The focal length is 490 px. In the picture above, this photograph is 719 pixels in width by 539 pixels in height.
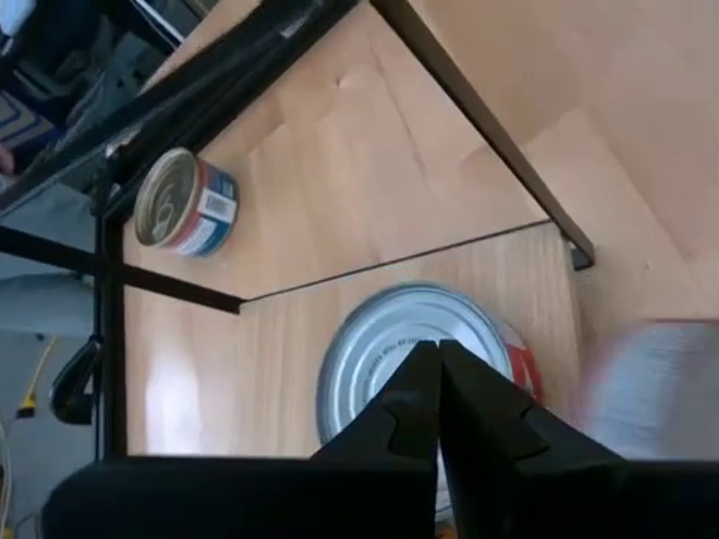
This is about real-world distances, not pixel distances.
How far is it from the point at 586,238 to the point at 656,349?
56 millimetres

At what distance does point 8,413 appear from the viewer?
2.538 metres

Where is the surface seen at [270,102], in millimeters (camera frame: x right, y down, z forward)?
(-75, -142, 420)

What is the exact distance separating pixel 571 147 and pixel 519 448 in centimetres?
21.8

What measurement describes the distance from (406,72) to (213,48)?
234 millimetres

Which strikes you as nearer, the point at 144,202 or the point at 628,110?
the point at 628,110

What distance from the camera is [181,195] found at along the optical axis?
0.388 metres

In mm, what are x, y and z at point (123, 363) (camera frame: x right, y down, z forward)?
(-212, 85, 452)

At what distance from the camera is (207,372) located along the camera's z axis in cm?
37.8

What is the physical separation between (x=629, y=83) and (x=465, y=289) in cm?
13.5

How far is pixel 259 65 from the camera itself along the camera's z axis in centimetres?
41.6

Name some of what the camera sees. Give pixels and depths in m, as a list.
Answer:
- blurred can [700,396]: 0.178 m
- silver lid [379,337]: 0.192 m

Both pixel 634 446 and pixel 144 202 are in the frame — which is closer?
pixel 634 446

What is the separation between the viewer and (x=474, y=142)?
0.912 ft

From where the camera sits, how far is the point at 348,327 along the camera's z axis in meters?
0.204

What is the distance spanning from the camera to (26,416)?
7.915ft

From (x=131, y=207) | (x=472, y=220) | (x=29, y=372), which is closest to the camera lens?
(x=472, y=220)

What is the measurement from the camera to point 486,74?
0.285 meters
